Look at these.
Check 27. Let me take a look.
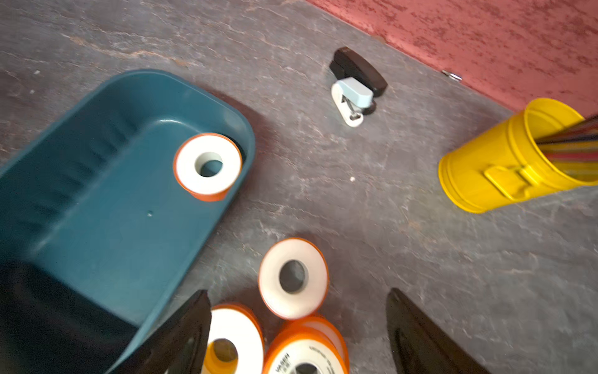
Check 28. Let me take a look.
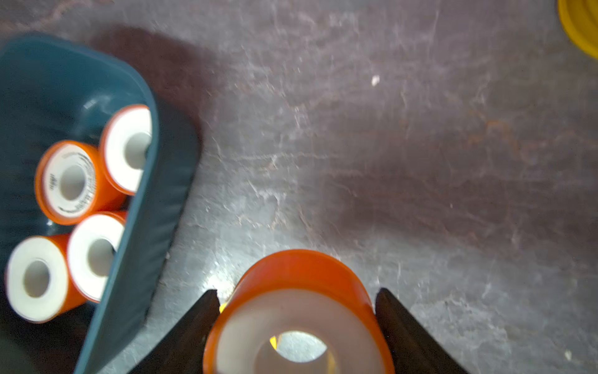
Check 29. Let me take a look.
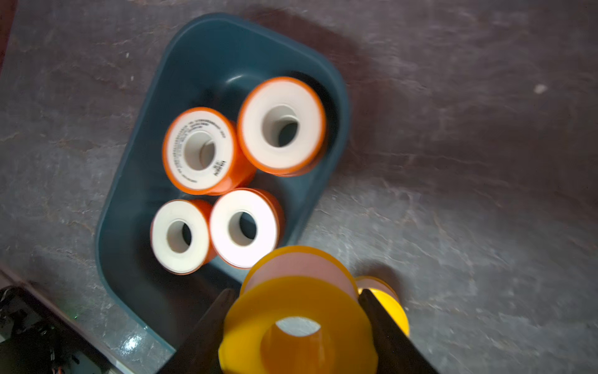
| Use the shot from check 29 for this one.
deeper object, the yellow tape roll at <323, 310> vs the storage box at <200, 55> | the storage box |
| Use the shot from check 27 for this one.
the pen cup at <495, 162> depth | 24 cm |
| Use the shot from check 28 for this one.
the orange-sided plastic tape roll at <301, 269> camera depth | 9 cm |
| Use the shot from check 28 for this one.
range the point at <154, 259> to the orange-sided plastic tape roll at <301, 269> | 15 cm |
